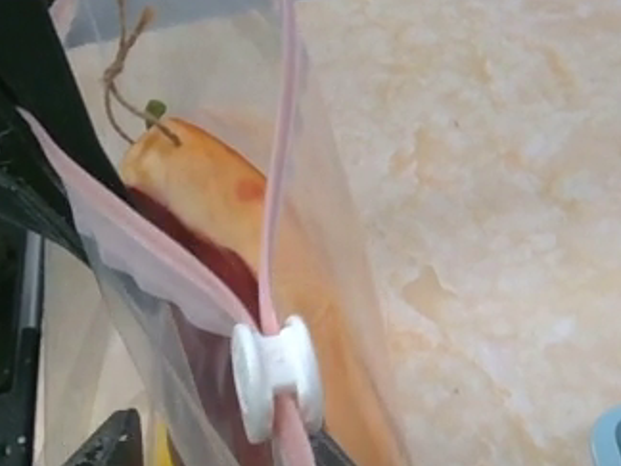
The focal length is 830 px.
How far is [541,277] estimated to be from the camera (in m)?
0.507

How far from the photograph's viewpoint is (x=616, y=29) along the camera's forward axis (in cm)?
64.8

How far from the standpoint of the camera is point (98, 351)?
50.5 cm

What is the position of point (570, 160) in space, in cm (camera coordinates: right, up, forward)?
(16.8, 4.6, 56.7)

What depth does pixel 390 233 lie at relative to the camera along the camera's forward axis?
1.779ft

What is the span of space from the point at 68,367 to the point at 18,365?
0.104 ft

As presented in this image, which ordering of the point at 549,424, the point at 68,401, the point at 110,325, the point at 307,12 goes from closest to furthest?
1. the point at 549,424
2. the point at 68,401
3. the point at 110,325
4. the point at 307,12

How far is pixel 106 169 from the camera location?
16.9cm

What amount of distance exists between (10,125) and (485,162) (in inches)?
17.94

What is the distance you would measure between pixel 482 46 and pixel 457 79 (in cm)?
4.0

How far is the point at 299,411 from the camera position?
0.135 metres

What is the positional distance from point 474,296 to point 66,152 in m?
0.374

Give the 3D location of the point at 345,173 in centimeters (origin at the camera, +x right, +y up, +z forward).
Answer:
(2.3, 3.9, 57.5)

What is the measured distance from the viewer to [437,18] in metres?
0.683

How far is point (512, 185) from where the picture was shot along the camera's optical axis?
1.833 feet

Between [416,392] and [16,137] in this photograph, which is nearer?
[16,137]

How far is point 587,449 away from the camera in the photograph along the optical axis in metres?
0.431

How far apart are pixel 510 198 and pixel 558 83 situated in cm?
11.7

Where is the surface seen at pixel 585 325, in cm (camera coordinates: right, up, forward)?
(15.5, -5.3, 48.2)

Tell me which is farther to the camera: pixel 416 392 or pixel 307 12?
pixel 307 12

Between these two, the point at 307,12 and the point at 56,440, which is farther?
the point at 307,12

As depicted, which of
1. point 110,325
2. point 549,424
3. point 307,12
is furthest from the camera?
point 307,12
